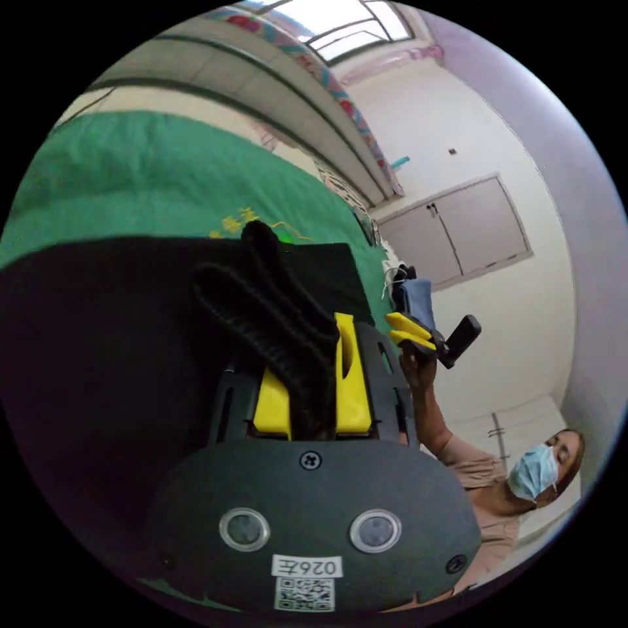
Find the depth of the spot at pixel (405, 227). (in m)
2.358 meters
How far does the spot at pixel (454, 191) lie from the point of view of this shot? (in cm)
177.0 centimeters
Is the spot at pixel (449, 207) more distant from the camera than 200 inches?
no
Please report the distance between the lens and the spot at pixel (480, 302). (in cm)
201.3 centimeters
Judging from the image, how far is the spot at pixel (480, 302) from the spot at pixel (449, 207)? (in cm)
141.9 centimeters
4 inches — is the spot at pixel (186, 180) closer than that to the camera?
no
